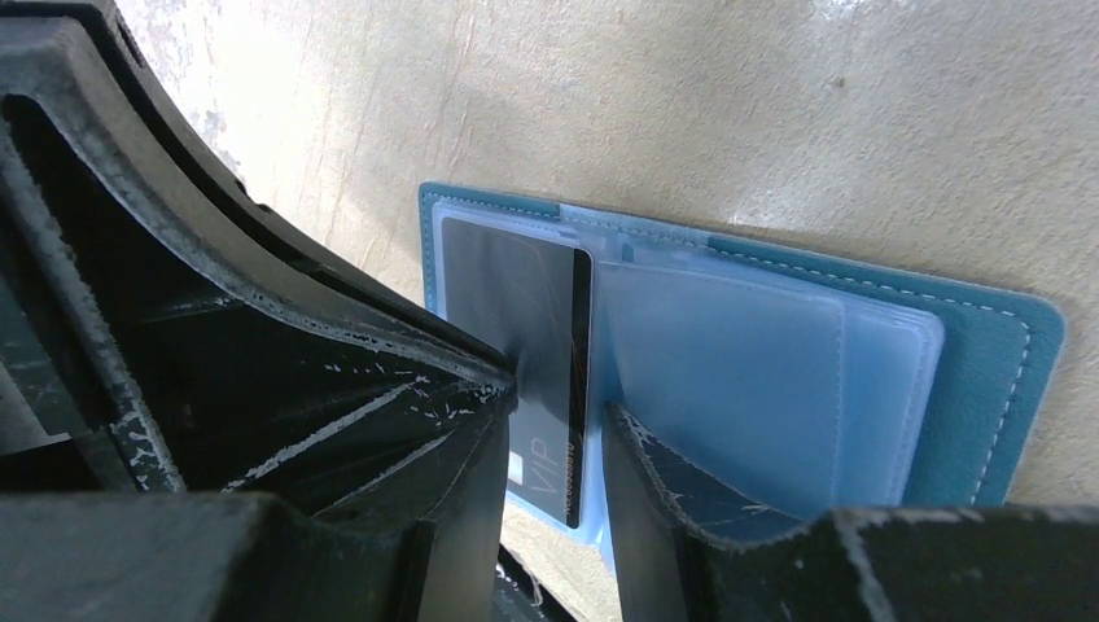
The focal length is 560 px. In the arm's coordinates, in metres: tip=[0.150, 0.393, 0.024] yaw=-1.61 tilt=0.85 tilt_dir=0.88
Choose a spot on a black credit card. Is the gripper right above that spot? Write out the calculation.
Black credit card: at (516, 277)
Spot straight below the gripper: (570, 408)
Error right in the image ≈ -0.019 m
Error up in the image ≈ 0.033 m
Image right, in the arm's axes = (cos(yaw), sin(yaw)) = (cos(-1.61), sin(-1.61)) = (-0.039, -0.999)
Image up, in the arm's axes = (-sin(yaw), cos(yaw)) = (0.999, -0.039)
Move = error right × image right + error up × image up = -0.019 × (-0.039, -0.999) + 0.033 × (0.999, -0.039) = (0.034, 0.018) m
New position = tip + move = (0.150, 0.393) + (0.034, 0.018) = (0.184, 0.411) m
Distance to move = √(0.034² + 0.018²) = 0.038 m
Lined up (within 0.02 m)? 0.038 ≥ 0.02, so no
